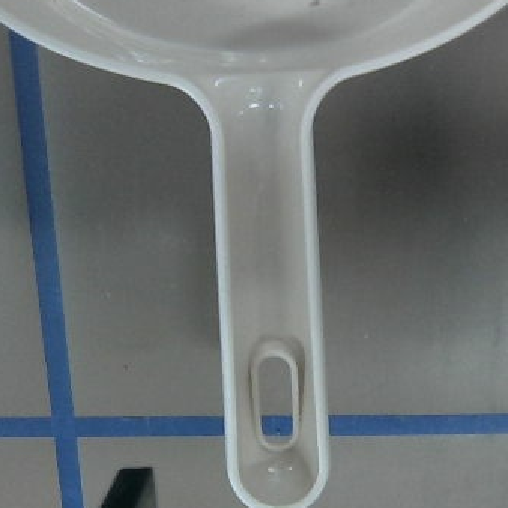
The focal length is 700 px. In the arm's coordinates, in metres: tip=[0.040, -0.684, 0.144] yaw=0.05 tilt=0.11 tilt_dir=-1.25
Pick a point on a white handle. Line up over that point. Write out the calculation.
White handle: at (260, 119)
Where the gripper would land: (329, 392)
Offset right in the image ≈ -0.018 m
Offset up in the image ≈ 0.077 m
Image right, in the arm's axes = (cos(yaw), sin(yaw)) = (cos(0.05), sin(0.05)) = (0.999, 0.050)
Image up, in the arm's axes = (-sin(yaw), cos(yaw)) = (-0.050, 0.999)
Move = offset right × image right + offset up × image up = -0.018 × (0.999, 0.050) + 0.077 × (-0.050, 0.999) = (-0.022, 0.076) m
New position = tip + move = (0.040, -0.684) + (-0.022, 0.076) = (0.018, -0.608) m
Length of the move = √((-0.022)² + 0.076²) = 0.079 m
Lined up before moving (within 0.02 m)? 0.079 ≥ 0.02, so no
